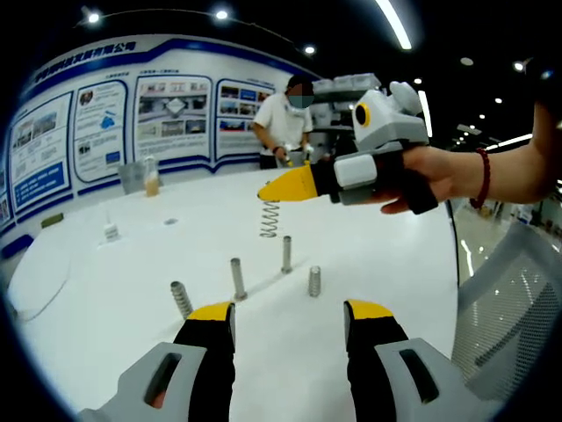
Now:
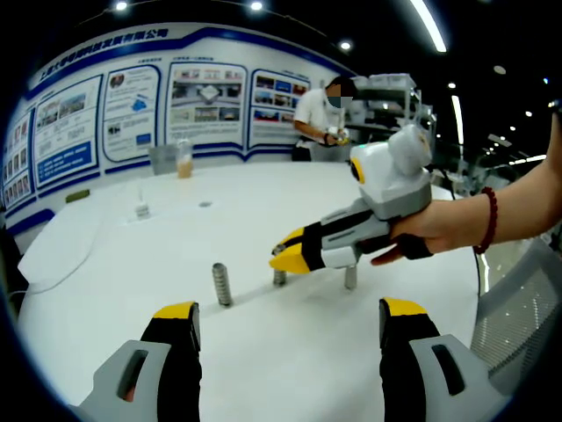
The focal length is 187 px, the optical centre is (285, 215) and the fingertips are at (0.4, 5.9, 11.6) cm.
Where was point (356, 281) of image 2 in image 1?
[320, 287]
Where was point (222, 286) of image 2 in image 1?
[183, 303]
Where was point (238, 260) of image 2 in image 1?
[203, 275]
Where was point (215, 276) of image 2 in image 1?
[175, 294]
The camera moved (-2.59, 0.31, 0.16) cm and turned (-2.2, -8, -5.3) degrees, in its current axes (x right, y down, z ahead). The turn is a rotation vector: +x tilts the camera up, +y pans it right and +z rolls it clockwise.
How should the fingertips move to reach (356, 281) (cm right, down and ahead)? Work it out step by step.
In image 1: (320, 287)
Lens distortion: too large to triangulate
Depth by eye ≈ 23.9 cm
Right of the camera ≈ 10.1 cm
Down from the camera ≈ 9.3 cm
From the fingertips = (right, down, depth) - fingertips = (10.1, 9.3, 23.9) - (0.4, 5.9, 11.6) = (9.7, 3.4, 12.3) cm
Would closing now pinch that exact spot? no
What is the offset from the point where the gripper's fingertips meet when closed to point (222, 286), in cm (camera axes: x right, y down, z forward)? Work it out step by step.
In image 1: (183, 303)
Lens distortion: too large to triangulate
Depth by eye ≈ 17.5 cm
Right of the camera ≈ -6.5 cm
Down from the camera ≈ 7.3 cm
From the fingertips = (right, down, depth) - fingertips = (-6.5, 7.3, 17.5) - (0.4, 5.9, 11.6) = (-6.9, 1.4, 5.9) cm
Would closing now pinch that exact spot? no
